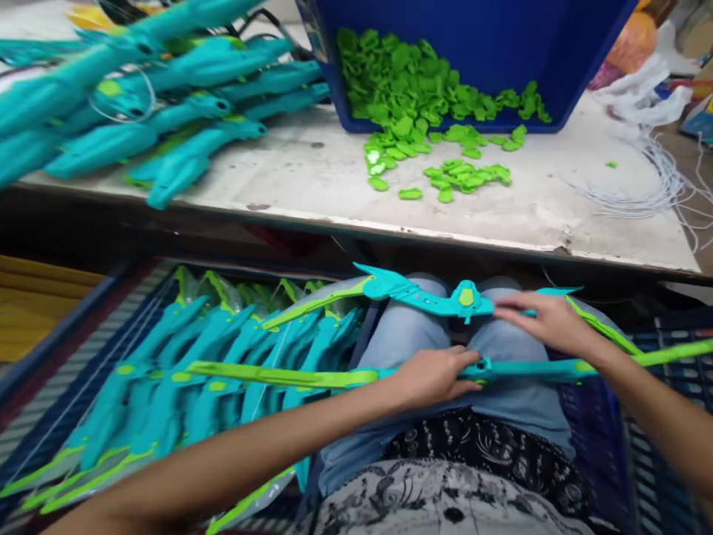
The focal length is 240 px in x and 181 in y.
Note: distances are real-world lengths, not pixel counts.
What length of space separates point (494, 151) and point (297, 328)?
72.4cm

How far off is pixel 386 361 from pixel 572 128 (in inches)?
29.66

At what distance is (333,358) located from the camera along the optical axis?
0.70 metres

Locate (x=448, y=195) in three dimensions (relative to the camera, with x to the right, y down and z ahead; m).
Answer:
(0.147, -0.163, 0.377)

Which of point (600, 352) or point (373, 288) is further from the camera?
point (373, 288)

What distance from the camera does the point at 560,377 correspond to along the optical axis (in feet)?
0.88

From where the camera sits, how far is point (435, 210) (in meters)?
0.37

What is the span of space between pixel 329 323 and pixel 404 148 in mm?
536

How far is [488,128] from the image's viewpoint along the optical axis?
1.442 ft

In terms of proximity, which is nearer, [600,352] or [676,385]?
[600,352]

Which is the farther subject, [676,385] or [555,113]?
[555,113]

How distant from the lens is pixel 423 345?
389 mm

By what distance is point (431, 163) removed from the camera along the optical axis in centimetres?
42.6

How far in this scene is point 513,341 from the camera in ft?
1.09

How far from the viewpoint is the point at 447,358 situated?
0.27 meters

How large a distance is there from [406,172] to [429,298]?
0.30 meters

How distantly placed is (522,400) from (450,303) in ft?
0.73

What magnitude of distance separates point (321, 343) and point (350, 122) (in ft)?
2.02

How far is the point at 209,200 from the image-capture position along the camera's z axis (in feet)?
1.54

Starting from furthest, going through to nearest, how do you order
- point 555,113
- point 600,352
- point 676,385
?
1. point 555,113
2. point 676,385
3. point 600,352

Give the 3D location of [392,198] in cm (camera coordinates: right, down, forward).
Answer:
(5.7, -15.1, 40.1)

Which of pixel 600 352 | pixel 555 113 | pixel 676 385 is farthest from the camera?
pixel 555 113

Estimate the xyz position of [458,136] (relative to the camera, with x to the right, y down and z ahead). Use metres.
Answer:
(0.195, -0.353, 0.442)
